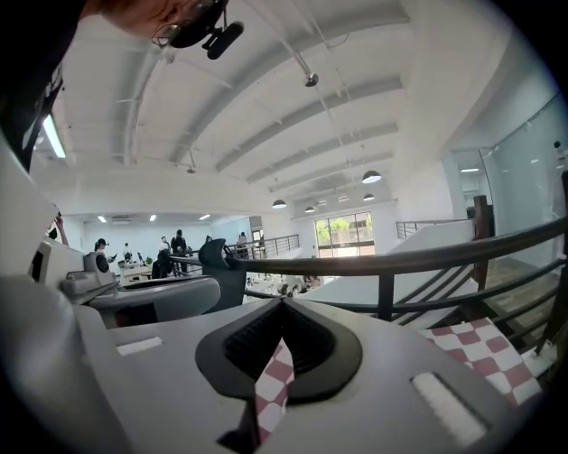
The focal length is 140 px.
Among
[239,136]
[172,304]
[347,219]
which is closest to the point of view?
[172,304]

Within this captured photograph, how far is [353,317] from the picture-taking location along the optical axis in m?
0.066

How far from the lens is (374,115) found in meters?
2.437

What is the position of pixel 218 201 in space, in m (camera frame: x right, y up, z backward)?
(-2.190, 0.849, -4.244)

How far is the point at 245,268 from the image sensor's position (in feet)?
2.082

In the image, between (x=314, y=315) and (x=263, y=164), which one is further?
(x=263, y=164)

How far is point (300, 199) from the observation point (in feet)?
19.861

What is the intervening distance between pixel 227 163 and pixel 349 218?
4870 millimetres

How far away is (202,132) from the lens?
88.44 inches

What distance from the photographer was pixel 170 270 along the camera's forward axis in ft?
5.845

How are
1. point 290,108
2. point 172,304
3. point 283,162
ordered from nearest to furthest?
point 172,304, point 290,108, point 283,162

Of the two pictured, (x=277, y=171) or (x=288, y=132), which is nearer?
(x=288, y=132)

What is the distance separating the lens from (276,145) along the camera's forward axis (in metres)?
3.546

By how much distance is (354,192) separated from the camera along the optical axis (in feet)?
16.659

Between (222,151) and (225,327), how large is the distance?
4.329 meters

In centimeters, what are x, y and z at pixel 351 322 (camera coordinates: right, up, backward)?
(3.7, -5.2, -6.1)

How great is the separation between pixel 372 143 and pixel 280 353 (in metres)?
4.892

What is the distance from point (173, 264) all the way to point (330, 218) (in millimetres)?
5357

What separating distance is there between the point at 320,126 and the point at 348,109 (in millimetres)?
790

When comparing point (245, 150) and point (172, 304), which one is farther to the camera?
point (245, 150)

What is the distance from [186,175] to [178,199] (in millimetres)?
787

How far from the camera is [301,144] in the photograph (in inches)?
142.99

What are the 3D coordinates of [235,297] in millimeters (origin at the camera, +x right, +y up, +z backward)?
(-243, -351, -613)
